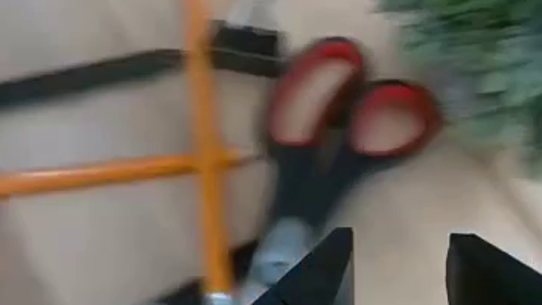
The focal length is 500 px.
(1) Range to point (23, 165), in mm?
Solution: 209 millimeters
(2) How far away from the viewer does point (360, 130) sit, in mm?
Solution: 209 millimeters
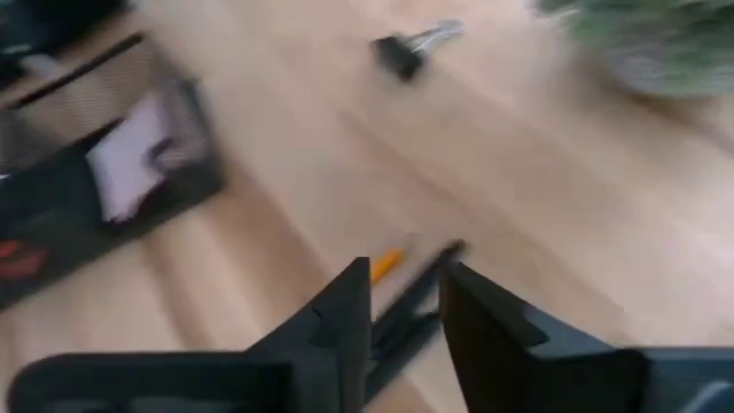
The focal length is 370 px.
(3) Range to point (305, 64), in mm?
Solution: 267 millimeters
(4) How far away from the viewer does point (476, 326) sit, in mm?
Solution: 75 millimeters
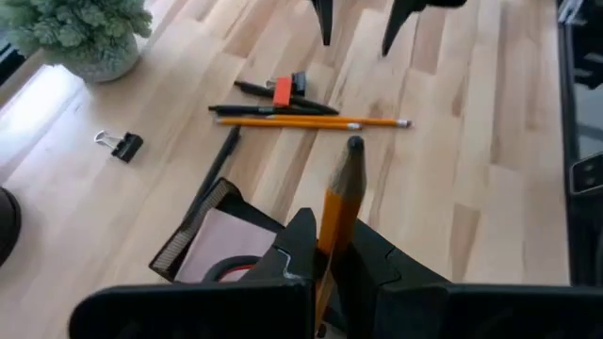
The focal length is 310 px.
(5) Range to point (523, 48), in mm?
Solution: 478 millimeters
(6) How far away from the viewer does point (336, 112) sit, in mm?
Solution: 399 millimeters
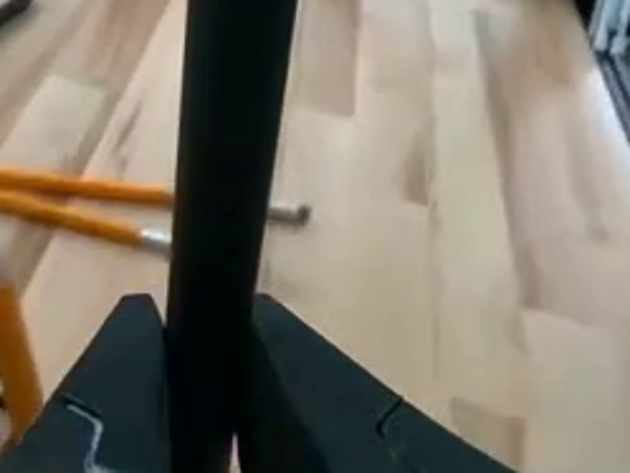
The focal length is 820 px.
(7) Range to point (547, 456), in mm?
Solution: 357 millimeters
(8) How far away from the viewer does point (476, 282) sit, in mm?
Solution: 426 millimeters
